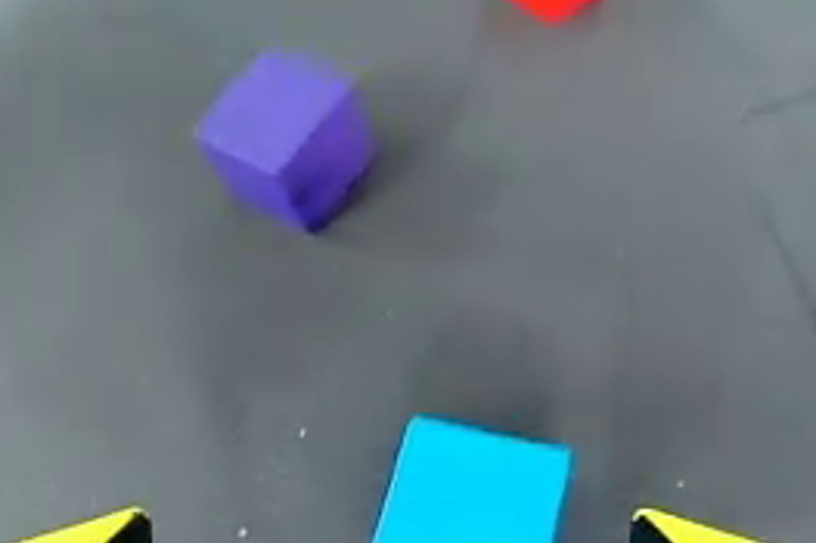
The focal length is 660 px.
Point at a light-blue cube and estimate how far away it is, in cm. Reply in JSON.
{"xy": [473, 507], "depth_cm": 10.9}
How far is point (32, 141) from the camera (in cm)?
20.2
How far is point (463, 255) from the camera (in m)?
0.16
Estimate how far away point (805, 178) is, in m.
0.16
